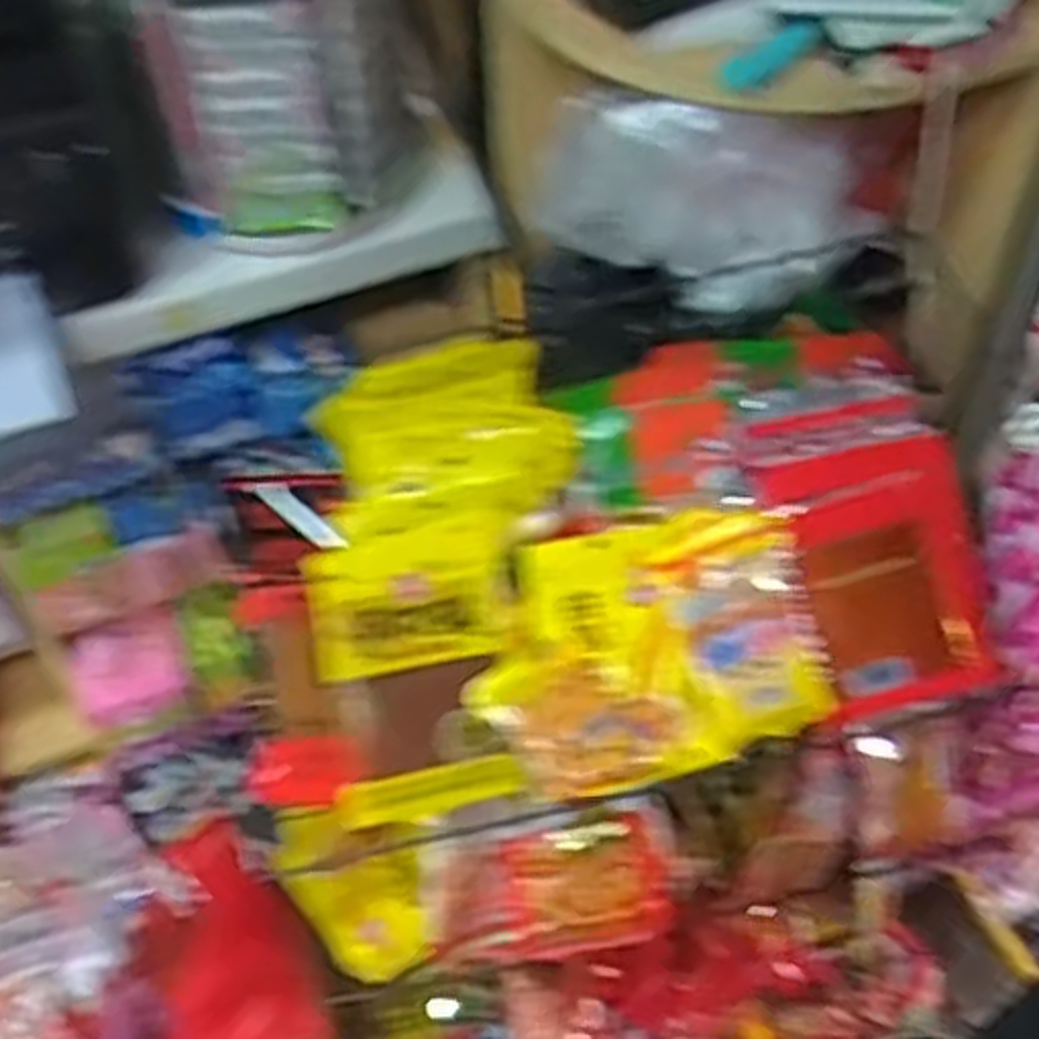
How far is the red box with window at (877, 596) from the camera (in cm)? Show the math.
Endpoints: (853, 446), (918, 705)
True span ~ 17.3 cm
Span in pixels = sqrt((918 - 853)**2 + (705 - 446)**2) = 267 px
Focal length ~ 1240 px
Distance = focal length * true span / span in pixels = 1240 * 17.3 / 267 = 80.3 cm
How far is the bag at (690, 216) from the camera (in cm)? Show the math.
Endpoints: (537, 184), (886, 235)
True span ~ 23.3 cm
Span in pixels = sqrt((886 - 537)**2 + (235 - 184)**2) = 353 px
Distance = focal length * true span / span in pixels = 1240 * 23.3 / 353 = 81.8 cm
